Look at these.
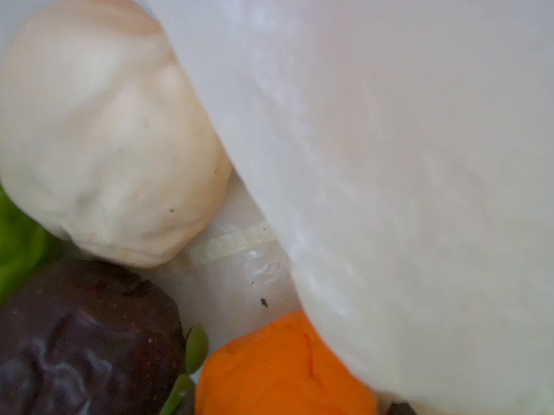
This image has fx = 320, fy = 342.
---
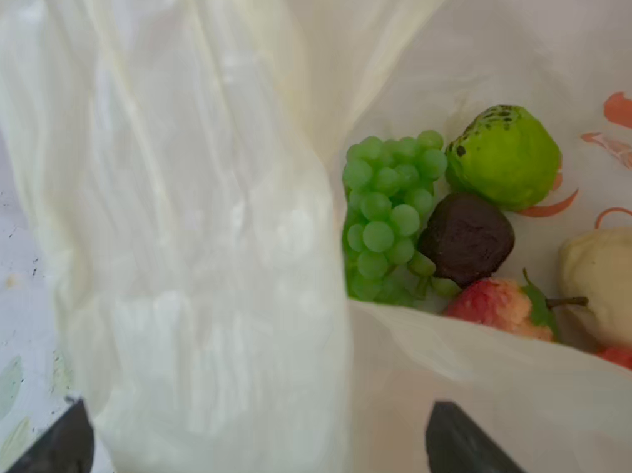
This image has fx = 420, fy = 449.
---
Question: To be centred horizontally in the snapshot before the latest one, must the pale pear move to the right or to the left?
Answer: right

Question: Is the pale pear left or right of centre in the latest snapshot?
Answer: right

